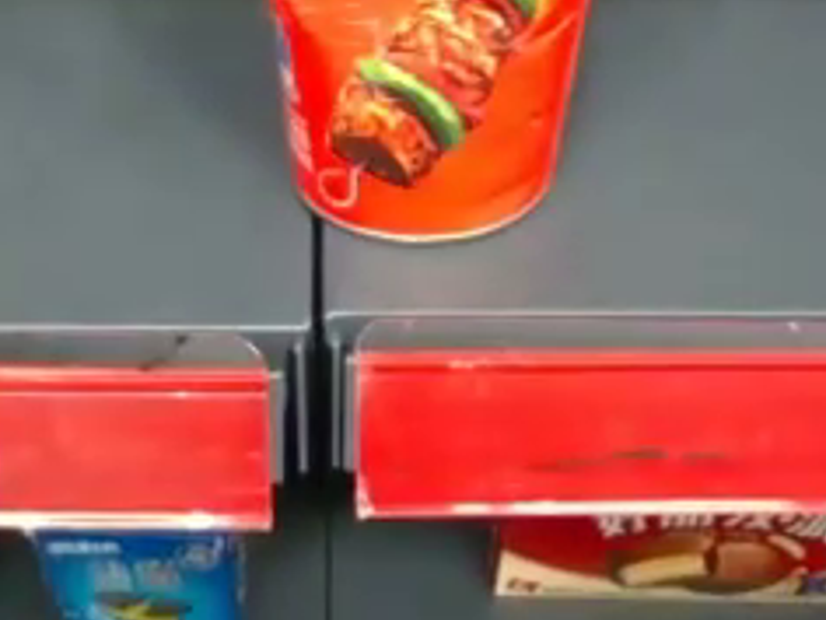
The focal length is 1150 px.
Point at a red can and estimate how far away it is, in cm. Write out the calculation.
Position in the image: (425, 26)
Edge pixels: (281, 47), (582, 47)
Size in the image = 582 − 281 = 301 px
Actual size ≈ 6.3 cm
Distance from the camera = focal length × actual size ÷ size in the image = 1150 × 6.3 ÷ 301 = 24.1 cm
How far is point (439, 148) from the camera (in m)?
0.24
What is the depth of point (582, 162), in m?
0.28
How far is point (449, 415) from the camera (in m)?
0.25
